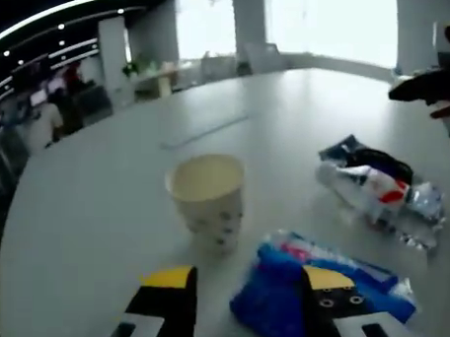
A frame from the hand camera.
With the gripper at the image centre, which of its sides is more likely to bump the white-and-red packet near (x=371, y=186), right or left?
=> right
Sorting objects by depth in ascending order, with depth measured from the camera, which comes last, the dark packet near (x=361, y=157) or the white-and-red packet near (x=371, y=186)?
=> the dark packet
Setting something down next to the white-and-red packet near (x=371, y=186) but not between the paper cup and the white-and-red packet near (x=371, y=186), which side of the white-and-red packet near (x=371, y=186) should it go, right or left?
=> right
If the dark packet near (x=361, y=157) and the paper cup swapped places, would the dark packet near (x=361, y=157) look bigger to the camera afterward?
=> yes
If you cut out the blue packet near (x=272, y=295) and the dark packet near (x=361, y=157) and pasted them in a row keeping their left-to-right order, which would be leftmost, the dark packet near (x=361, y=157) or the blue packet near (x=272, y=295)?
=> the blue packet
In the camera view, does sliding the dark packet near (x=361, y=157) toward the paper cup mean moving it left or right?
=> left
